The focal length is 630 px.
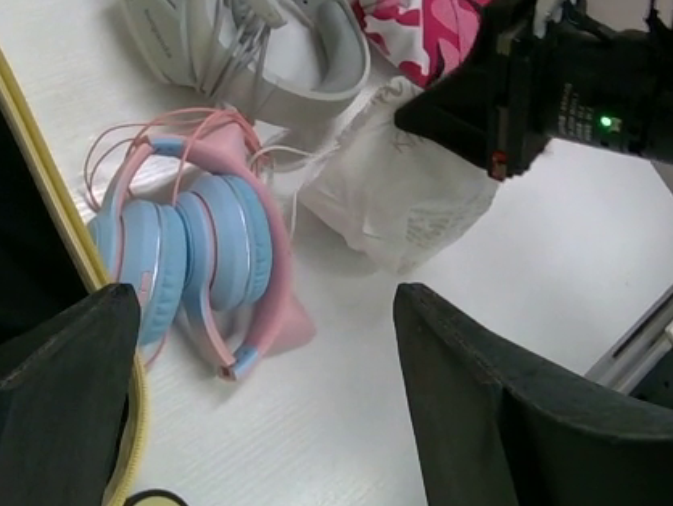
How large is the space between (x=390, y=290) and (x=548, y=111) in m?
0.223

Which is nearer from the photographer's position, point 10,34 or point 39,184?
point 39,184

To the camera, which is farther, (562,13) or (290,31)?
(290,31)

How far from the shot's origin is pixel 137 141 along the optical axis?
398 mm

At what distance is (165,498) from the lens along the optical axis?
34.2 cm

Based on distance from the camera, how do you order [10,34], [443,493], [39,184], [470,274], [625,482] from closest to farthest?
[625,482]
[443,493]
[39,184]
[10,34]
[470,274]

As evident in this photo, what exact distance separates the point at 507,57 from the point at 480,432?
271mm

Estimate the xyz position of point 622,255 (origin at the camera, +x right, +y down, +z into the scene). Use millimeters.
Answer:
(295, 2, 676)

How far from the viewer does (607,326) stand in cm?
63.1

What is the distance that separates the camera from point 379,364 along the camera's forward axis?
0.491 metres

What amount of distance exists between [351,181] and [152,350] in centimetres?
17.2

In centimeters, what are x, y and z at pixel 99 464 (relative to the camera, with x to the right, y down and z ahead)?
(-4.5, 4.0, 11.9)

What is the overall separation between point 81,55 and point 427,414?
1.384ft

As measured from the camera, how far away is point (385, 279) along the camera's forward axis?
0.520m

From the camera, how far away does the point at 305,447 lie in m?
0.442

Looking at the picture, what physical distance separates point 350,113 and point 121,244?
0.895ft

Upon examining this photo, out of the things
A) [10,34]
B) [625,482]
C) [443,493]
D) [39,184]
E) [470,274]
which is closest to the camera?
[625,482]

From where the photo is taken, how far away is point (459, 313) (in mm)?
124

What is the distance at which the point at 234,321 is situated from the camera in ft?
1.397

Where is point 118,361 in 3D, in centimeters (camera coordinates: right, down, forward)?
(-4.6, 2.3, 13.2)

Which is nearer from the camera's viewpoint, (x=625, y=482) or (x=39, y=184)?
(x=625, y=482)

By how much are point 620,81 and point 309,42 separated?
12.50 inches

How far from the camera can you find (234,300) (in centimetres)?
40.0
